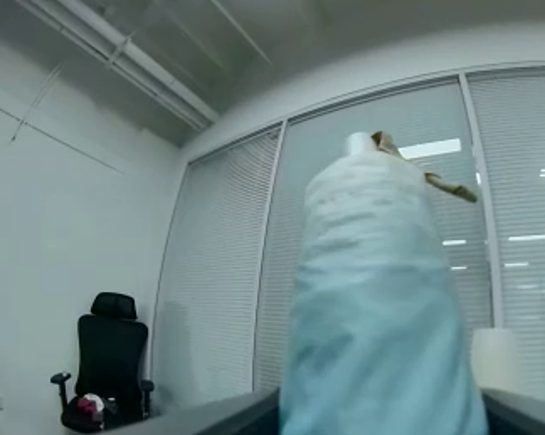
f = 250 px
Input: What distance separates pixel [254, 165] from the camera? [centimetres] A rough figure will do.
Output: 175 cm
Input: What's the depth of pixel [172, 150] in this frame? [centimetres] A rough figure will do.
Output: 258 cm
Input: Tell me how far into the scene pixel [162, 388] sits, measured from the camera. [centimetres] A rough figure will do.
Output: 162 cm
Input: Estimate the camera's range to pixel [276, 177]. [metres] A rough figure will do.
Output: 1.55 m
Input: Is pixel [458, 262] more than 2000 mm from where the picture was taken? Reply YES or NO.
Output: NO
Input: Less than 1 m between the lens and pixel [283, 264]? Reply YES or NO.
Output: NO
